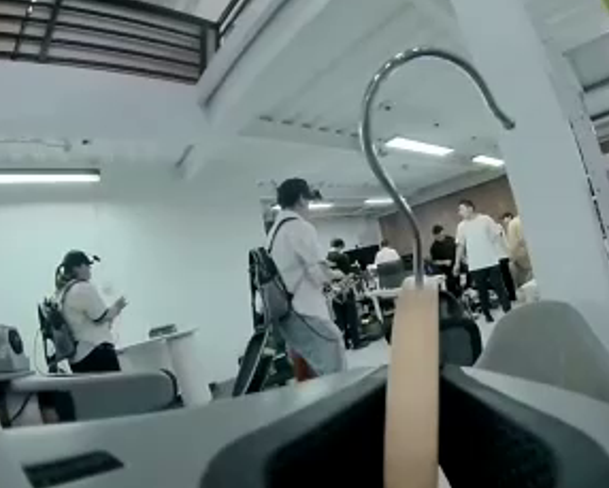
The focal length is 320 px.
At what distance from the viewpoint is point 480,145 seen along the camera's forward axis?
167.55 inches

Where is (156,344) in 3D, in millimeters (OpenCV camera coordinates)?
(-1447, 945, 3184)

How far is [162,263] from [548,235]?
3697 mm

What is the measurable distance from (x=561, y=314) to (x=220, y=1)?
3678 millimetres

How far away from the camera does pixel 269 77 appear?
213.0 centimetres

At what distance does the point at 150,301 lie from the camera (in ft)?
11.54

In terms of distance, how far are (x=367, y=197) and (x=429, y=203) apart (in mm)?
1071

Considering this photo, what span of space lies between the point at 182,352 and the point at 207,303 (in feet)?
2.28

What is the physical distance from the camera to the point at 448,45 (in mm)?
2154

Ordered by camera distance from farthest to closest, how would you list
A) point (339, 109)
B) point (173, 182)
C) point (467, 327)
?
1. point (173, 182)
2. point (339, 109)
3. point (467, 327)

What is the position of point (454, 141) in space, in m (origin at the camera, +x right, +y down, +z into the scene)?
(2.093, -1.493, 4.128)

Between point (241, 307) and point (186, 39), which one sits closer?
point (186, 39)

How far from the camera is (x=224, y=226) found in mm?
4156

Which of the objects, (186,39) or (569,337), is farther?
(186,39)

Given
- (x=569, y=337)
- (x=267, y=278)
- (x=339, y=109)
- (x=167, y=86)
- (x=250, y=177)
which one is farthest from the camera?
(x=250, y=177)

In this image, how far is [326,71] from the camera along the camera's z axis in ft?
8.15

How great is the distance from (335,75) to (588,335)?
264.0 centimetres

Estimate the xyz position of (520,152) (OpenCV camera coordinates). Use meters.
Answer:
(0.624, -0.274, 0.777)

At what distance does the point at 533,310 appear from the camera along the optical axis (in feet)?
2.37

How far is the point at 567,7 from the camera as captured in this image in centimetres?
150.1

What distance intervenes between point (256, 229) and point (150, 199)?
134.7 cm

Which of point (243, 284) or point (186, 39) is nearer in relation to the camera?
point (186, 39)

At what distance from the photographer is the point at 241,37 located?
204.0cm
